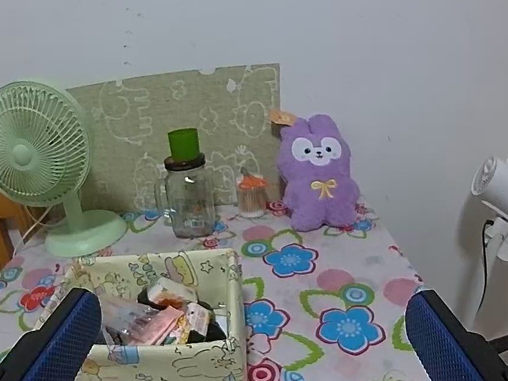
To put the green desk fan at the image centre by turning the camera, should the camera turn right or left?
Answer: left
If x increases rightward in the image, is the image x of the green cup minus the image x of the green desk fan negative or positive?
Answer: positive
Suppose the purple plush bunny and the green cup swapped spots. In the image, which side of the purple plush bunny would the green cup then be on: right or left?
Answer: right
